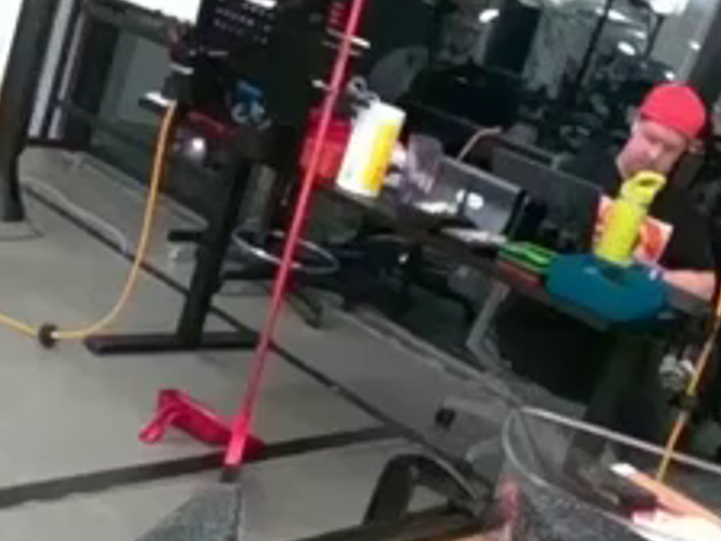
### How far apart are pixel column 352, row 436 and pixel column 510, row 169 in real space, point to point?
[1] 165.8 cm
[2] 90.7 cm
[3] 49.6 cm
[2]

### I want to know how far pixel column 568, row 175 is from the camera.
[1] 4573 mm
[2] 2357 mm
[2]

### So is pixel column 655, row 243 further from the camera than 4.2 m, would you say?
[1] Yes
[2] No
[2]

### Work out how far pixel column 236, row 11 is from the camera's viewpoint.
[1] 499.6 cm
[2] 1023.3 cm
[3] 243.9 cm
[3]

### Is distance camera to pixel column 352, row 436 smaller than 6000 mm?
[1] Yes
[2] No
[1]

